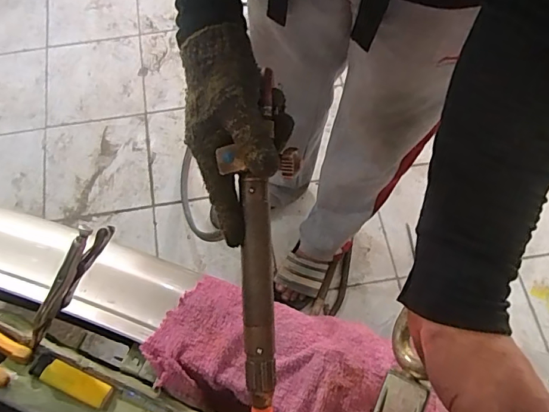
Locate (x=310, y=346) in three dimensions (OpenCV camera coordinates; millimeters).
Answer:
(39, 156, 506)

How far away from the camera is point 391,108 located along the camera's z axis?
2.223 ft

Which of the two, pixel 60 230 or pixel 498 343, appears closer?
pixel 498 343

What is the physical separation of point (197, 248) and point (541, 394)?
3.289 feet

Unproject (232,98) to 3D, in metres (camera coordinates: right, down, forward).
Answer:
(-0.033, -0.083, 0.346)

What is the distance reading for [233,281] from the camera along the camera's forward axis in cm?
119.3

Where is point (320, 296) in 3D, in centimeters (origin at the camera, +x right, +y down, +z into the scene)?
(11.5, 23.0, 116.3)

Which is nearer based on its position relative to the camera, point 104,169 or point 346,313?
point 346,313

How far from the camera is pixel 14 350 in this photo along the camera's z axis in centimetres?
43.5

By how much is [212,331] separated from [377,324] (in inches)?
29.45

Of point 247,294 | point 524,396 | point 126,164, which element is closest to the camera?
point 524,396

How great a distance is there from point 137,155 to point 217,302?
0.920m

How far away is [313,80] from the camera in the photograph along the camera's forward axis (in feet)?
2.663

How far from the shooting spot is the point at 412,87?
0.631m

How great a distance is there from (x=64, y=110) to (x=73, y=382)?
1.194 m

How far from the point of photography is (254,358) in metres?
0.374

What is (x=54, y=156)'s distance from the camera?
1.353m

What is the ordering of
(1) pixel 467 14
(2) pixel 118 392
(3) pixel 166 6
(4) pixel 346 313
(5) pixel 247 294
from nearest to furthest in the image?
(5) pixel 247 294, (2) pixel 118 392, (1) pixel 467 14, (4) pixel 346 313, (3) pixel 166 6

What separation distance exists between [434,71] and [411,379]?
0.386 meters

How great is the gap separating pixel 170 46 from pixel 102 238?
123.7 centimetres

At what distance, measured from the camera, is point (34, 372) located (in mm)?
428

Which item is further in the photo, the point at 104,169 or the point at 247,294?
the point at 104,169

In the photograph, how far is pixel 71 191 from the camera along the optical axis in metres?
1.304
